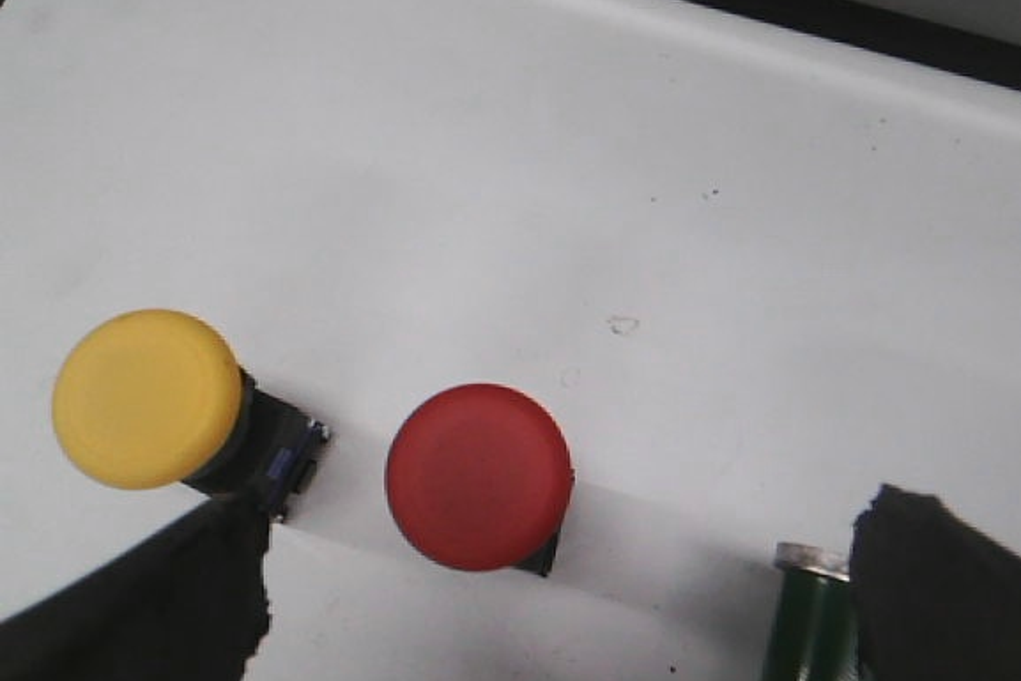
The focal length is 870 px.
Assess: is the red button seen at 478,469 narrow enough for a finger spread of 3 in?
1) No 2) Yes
2)

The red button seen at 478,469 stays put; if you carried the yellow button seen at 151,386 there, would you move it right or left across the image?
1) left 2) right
2)

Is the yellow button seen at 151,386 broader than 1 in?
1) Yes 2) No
1)

